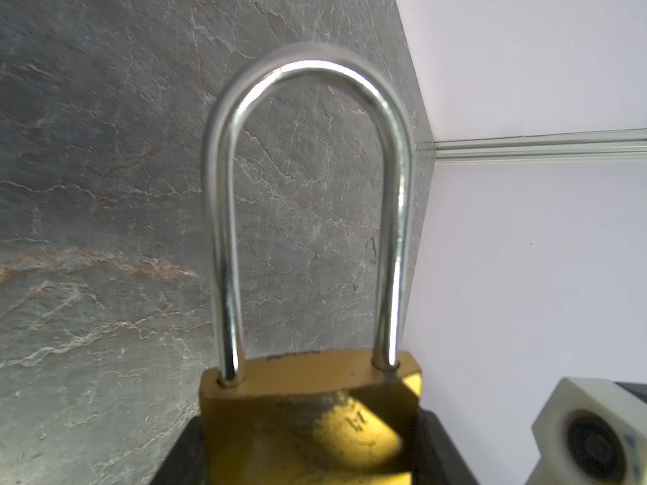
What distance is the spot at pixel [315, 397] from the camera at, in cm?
approx. 8.3 cm
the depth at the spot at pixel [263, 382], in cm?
approx. 8.5 cm
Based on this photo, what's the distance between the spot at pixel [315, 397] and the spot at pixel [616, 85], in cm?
approx. 69.6 cm
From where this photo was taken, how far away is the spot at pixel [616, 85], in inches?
approx. 21.4 in
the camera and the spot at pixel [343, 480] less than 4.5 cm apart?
no
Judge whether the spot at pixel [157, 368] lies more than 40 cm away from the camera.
no
